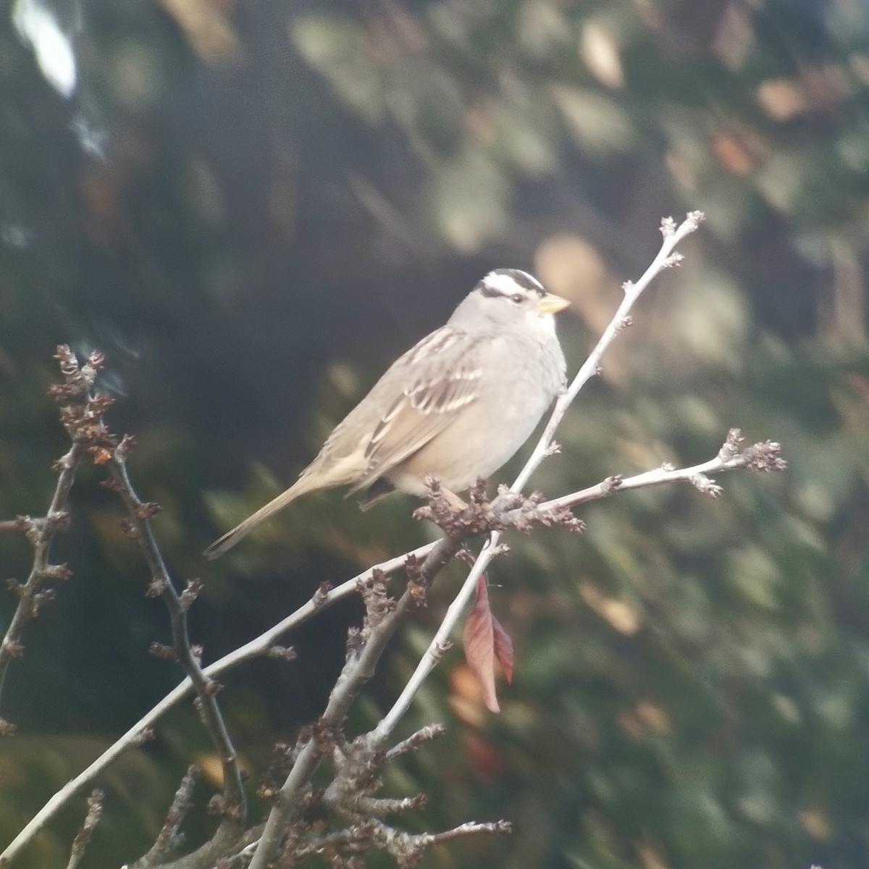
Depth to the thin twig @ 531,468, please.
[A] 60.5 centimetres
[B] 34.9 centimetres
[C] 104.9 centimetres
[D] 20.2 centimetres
A
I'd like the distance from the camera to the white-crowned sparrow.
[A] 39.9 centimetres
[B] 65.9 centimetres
B
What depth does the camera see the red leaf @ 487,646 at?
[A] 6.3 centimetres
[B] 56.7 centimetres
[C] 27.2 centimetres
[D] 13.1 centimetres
B
